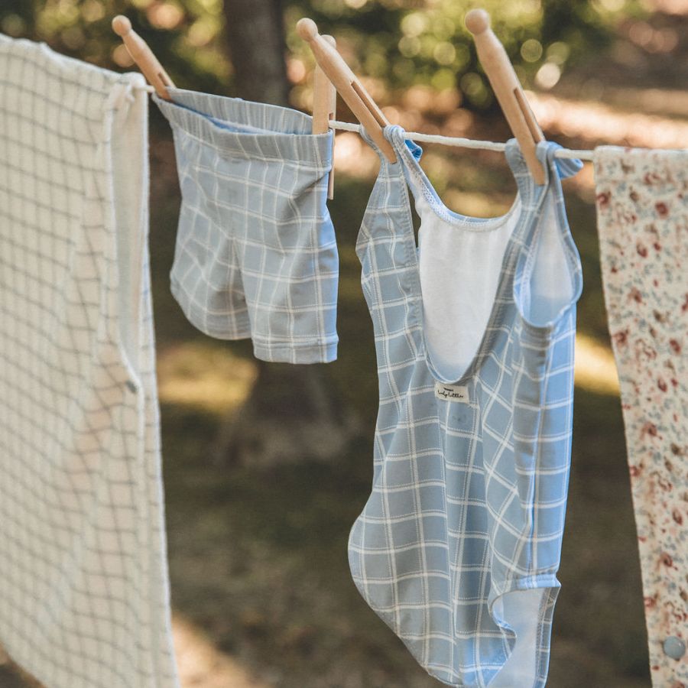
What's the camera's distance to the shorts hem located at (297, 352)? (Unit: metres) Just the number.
1.053

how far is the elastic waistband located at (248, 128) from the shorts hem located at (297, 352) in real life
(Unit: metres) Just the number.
0.163

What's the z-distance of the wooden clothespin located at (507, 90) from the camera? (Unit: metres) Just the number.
0.860

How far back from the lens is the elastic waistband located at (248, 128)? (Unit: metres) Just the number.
1.060

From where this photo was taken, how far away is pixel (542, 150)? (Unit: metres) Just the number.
0.868

